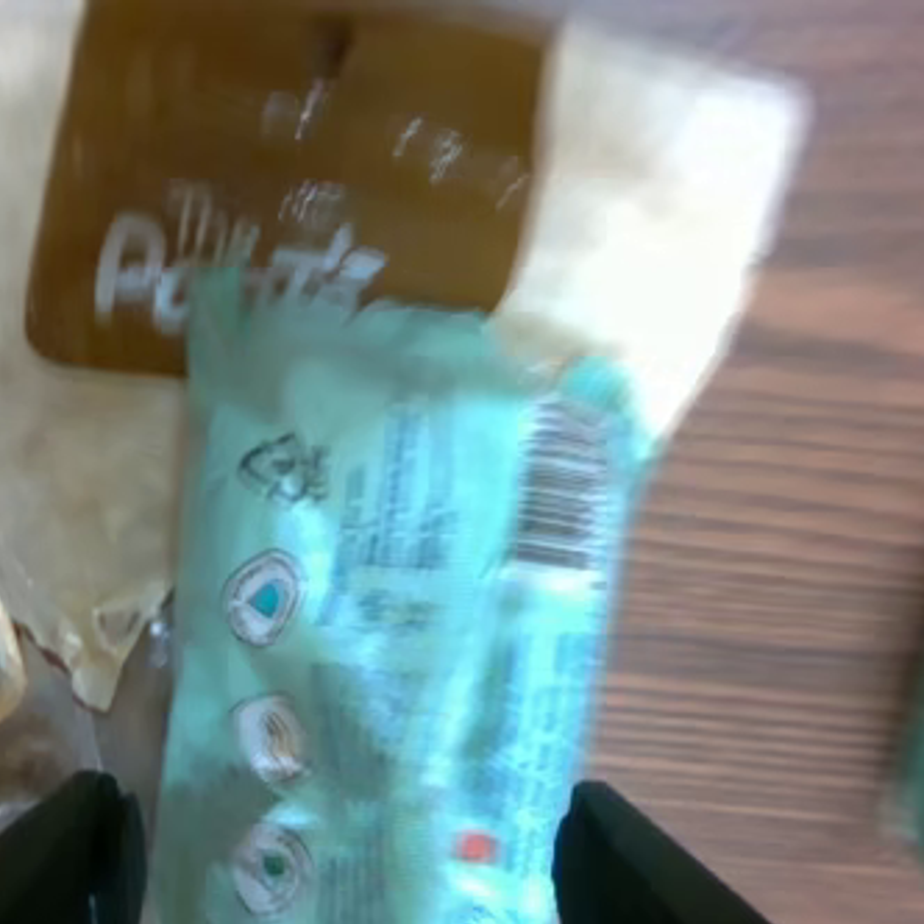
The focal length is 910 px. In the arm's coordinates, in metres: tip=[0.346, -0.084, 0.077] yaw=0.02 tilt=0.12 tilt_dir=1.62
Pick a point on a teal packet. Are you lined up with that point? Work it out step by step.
Teal packet: at (416, 471)
Where the gripper would land: (335, 698)
Offset right in the picture ≈ 0.010 m
Offset up in the picture ≈ 0.029 m
Picture right, in the arm's axes = (cos(yaw), sin(yaw)) = (cos(0.02), sin(0.02)) = (1.000, 0.020)
Picture up, in the arm's axes = (-sin(yaw), cos(yaw)) = (-0.020, 1.000)
Move = offset right * picture right + offset up * picture up = 0.010 * (1.000, 0.020) + 0.029 * (-0.020, 1.000) = (0.009, 0.029) m
New position = tip + move = (0.346, -0.084) + (0.009, 0.029) = (0.355, -0.055) m
Length of the move = sqrt(0.009^2 + 0.029^2) = 0.030 m
Lined up (within 0.02 m)? 0.030 >= 0.02, so no
